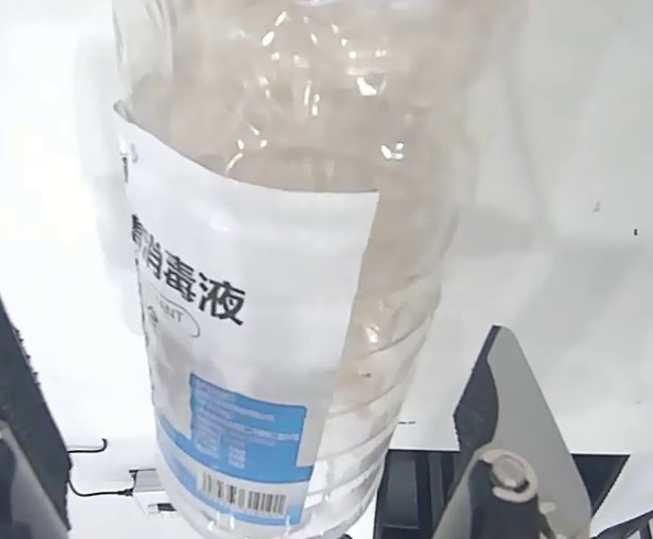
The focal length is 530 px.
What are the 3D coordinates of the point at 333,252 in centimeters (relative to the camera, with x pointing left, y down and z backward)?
(-0.1, -0.2, -7.8)

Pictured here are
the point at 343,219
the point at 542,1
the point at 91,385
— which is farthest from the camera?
the point at 91,385

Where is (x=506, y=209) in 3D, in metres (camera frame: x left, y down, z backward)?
(-0.048, -0.016, -0.152)

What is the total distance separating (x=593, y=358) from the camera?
19.0 centimetres

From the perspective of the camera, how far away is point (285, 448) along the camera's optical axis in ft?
0.337

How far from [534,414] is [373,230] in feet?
0.178

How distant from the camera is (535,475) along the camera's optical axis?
9.0cm

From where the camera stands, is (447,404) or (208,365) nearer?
(208,365)

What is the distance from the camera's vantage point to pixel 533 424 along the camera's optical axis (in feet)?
0.341

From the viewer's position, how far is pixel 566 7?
0.400 ft

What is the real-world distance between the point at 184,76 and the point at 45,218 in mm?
91

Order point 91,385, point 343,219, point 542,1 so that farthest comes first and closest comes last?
point 91,385 > point 542,1 > point 343,219

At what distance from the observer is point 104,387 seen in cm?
18.6

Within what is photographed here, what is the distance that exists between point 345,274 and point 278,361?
0.020 meters

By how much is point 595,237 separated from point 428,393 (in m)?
0.077

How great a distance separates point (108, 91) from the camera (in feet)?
0.404

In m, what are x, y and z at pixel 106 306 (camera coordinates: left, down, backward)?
(0.071, 0.012, -0.163)

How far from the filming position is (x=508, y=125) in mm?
137

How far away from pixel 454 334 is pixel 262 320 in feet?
0.362

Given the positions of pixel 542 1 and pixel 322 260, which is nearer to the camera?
pixel 322 260

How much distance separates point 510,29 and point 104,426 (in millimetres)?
191

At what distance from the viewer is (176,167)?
75mm

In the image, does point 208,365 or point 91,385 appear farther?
point 91,385
